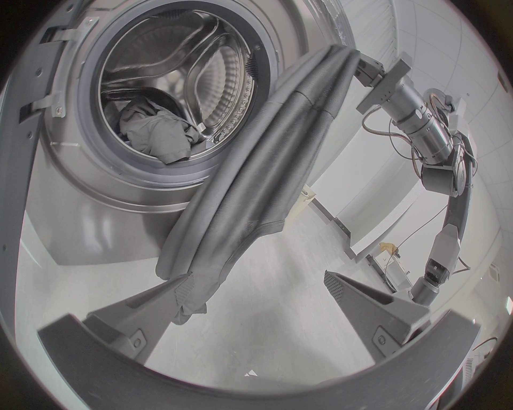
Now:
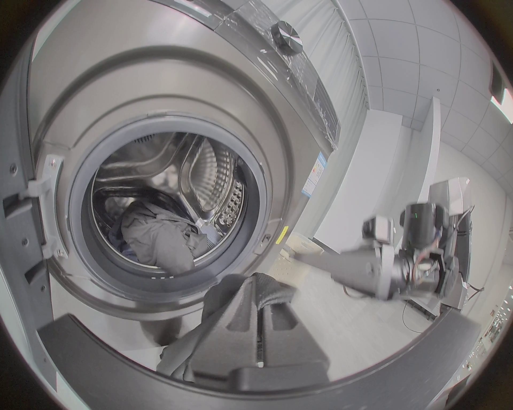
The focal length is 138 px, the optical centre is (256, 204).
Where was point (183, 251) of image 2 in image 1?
[181, 140]
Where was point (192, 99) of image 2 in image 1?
out of view
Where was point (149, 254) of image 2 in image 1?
[144, 143]
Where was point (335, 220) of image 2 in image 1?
[333, 179]
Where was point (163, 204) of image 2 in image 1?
[165, 106]
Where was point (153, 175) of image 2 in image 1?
[160, 76]
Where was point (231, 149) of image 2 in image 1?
[250, 29]
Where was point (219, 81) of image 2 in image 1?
out of view
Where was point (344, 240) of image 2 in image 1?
[337, 201]
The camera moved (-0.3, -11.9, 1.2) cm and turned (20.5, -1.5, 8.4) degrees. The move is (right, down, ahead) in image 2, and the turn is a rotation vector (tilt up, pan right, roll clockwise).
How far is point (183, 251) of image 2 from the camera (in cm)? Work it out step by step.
In image 1: (181, 140)
Lens distortion: too large to triangulate
Depth by eye: about 27.6 cm
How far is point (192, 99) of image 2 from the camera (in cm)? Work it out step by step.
In image 1: out of view, so can't triangulate
Depth by eye: about 12.5 cm
